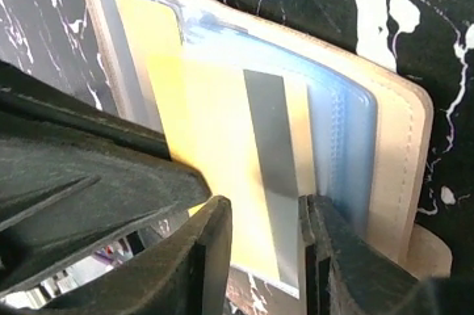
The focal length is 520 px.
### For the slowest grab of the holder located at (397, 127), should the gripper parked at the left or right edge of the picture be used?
Left.

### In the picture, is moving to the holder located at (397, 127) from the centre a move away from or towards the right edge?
Towards.

